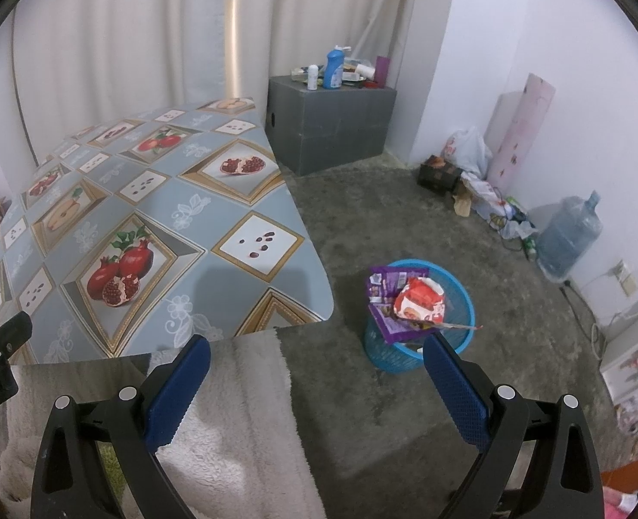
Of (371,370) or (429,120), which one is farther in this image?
(429,120)

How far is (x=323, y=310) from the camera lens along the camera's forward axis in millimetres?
198

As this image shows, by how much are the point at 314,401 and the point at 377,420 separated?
155 millimetres

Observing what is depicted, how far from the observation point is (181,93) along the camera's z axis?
0.871 meters

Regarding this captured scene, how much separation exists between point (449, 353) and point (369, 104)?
1147 mm

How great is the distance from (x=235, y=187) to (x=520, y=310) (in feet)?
3.301

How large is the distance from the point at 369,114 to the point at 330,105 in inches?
9.09

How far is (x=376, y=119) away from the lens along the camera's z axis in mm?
1065

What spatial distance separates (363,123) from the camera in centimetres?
104.6

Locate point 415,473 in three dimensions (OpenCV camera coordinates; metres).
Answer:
(0.226, 0.502, 0.432)

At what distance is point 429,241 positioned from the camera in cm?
90.4

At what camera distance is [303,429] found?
0.490 m

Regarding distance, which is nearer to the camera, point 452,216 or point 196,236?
point 196,236

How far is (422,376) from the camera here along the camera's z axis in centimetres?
59.2

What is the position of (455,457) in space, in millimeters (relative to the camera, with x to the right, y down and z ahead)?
(345, 496, 454)

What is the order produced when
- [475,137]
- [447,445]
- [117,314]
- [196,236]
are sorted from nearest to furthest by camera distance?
[117,314] → [196,236] → [447,445] → [475,137]

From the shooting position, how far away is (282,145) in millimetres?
1036

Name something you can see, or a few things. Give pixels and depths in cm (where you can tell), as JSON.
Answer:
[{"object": "water jug", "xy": [569, 240]}, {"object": "purple wrapper", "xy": [382, 300], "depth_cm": 49.4}, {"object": "grey cabinet", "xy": [332, 123], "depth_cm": 95.4}, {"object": "red-and-white wrapper", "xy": [420, 302], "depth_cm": 50.3}, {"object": "blue mesh waste basket", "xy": [461, 322]}]
